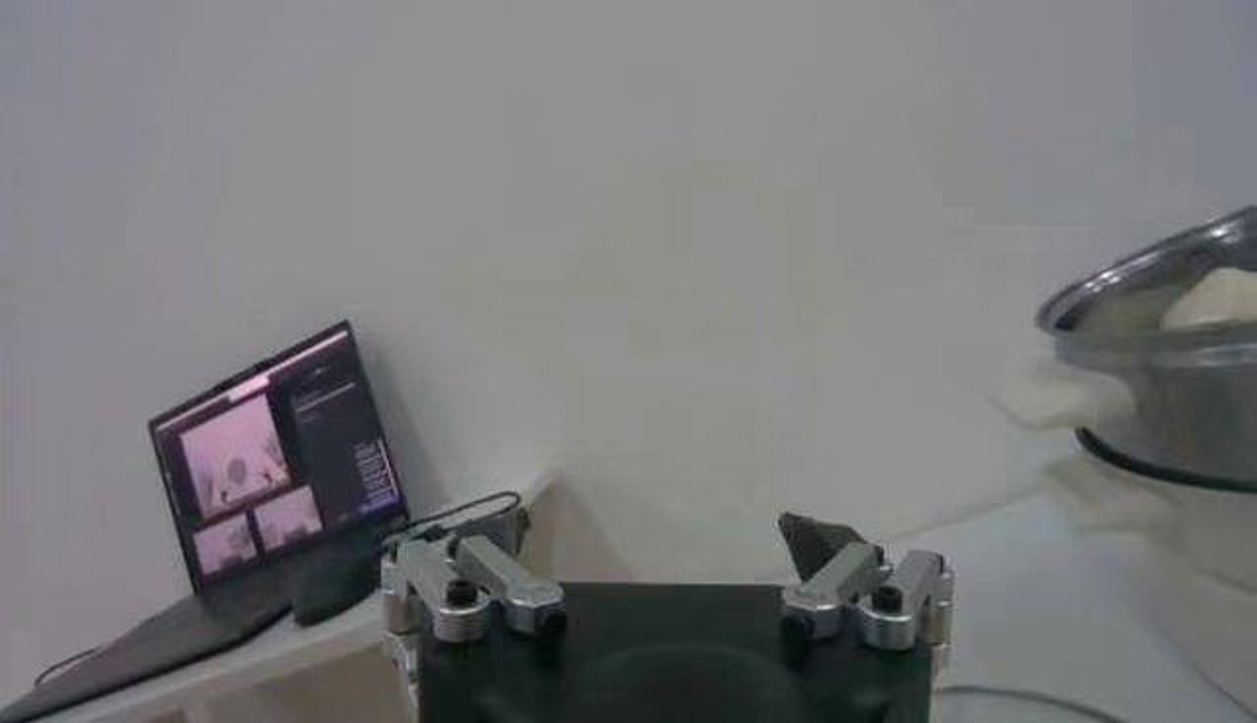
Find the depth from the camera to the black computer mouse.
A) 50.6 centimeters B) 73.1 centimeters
A) 50.6 centimeters
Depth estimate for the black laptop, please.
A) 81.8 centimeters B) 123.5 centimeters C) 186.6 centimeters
A) 81.8 centimeters
